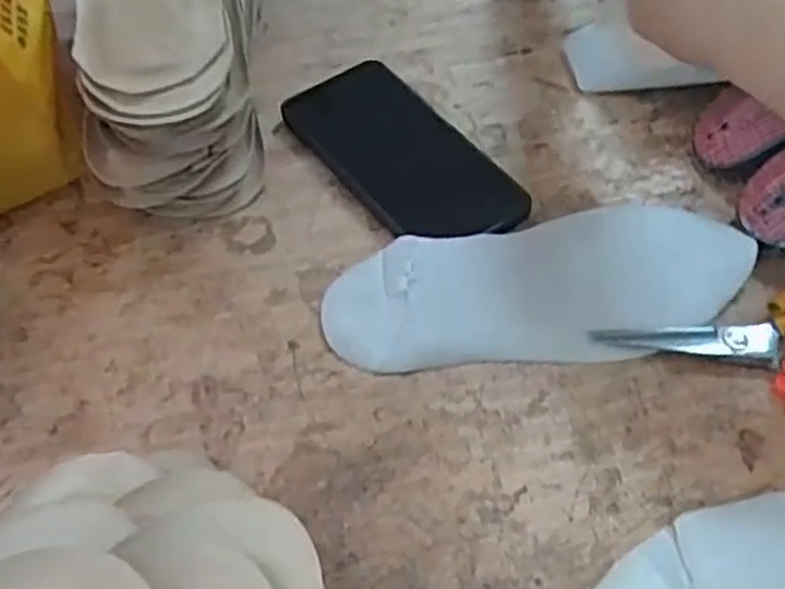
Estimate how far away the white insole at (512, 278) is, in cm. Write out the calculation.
Edge pixels: (320, 325), (756, 262)
Physical span across the view ≈ 23.5 cm
Span in the image = √((756 − 320)² + (325 − 262)²) = 441 px
Focal length ≈ 780 px
Depth = focal length × physical span ÷ span in the image = 780 × 23.5 ÷ 441 = 41.6 cm
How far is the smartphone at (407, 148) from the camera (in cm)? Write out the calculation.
Edge pixels: (331, 77), (507, 232)
Physical span across the view ≈ 14.2 cm
Span in the image = √((507 − 331)² + (232 − 77)²) = 235 px
Depth = focal length × physical span ÷ span in the image = 780 × 14.2 ÷ 235 = 47.1 cm
